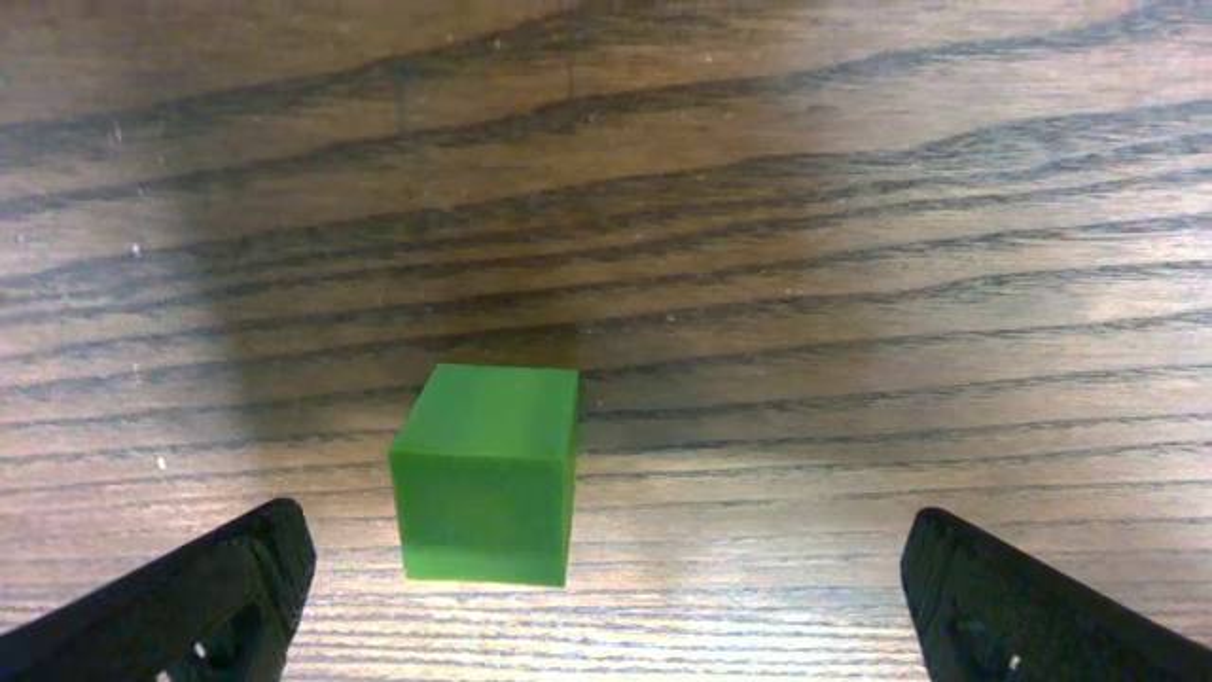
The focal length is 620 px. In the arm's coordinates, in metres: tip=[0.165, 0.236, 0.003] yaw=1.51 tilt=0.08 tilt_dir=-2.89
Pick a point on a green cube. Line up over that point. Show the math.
Green cube: pixel (485, 472)
Where the gripper would land: (609, 460)
Gap right in the image ≈ -0.017 m
Gap up in the image ≈ 0.016 m
Image right, in the arm's axes = (cos(yaw), sin(yaw)) = (cos(1.51), sin(1.51)) = (0.061, 0.998)
Image up, in the arm's axes = (-sin(yaw), cos(yaw)) = (-0.998, 0.061)
Move = gap right × image right + gap up × image up = -0.017 × (0.061, 0.998) + 0.016 × (-0.998, 0.061) = (-0.017, -0.016) m
Goal = tip + move = (0.165, 0.236) + (-0.017, -0.016) = (0.148, 0.220) m
Length of the move = √((-0.017)² + (-0.016)²) = 0.023 m
Lined up to begin with (within 0.02 m)? 0.023 ≥ 0.02, so no
